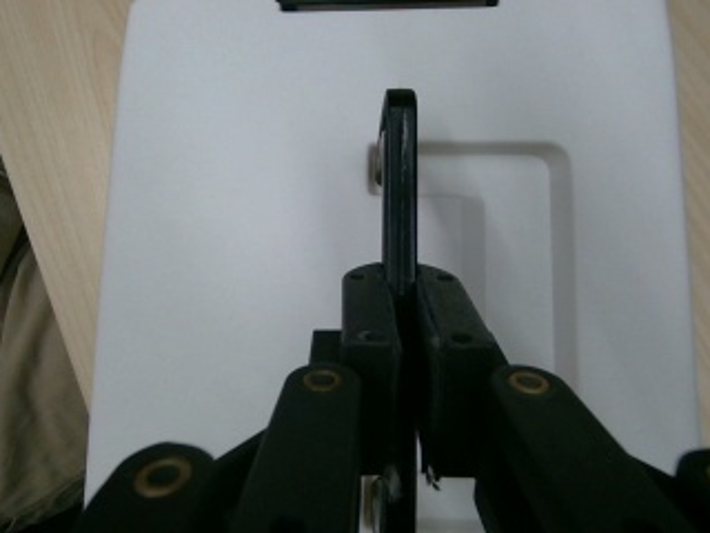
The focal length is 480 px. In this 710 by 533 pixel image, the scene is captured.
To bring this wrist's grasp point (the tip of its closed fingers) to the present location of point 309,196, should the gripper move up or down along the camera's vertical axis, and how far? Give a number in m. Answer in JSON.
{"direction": "up", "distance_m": 0.027}

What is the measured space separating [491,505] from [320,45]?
12.2 cm

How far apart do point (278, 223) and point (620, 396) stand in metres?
0.10

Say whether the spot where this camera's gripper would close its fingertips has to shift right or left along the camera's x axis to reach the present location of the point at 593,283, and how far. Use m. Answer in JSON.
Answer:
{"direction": "right", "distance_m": 0.053}

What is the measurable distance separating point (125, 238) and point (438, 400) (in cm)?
10.1

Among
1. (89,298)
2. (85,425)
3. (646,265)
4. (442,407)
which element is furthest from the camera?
(85,425)

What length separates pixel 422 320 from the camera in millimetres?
85

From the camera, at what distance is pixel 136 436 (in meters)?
0.12

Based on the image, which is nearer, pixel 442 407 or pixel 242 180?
pixel 442 407

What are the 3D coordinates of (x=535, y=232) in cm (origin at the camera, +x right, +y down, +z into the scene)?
(4.8, -0.9, 12.8)

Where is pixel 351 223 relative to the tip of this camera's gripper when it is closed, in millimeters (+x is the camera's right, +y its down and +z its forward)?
(-8, -20, 16)

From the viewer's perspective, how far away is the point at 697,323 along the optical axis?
0.748 ft

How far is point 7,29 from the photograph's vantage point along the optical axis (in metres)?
0.25

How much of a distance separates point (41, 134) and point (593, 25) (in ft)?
0.84

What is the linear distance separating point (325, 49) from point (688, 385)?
0.422 feet

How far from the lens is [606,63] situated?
129 millimetres

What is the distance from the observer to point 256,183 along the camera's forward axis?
0.433 ft

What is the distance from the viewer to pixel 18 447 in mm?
309

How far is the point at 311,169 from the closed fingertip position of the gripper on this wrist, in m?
0.04

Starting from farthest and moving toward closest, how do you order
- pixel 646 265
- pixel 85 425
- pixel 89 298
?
pixel 85 425, pixel 89 298, pixel 646 265

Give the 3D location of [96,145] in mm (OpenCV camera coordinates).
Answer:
(-133, -62, 244)

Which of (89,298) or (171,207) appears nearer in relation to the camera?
(171,207)

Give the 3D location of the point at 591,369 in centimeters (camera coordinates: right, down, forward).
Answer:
(5.9, 2.6, 12.0)

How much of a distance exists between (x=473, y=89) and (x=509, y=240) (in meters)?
0.04

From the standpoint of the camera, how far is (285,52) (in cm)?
13.7

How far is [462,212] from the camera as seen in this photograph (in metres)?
0.13

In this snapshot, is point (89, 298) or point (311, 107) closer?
point (311, 107)
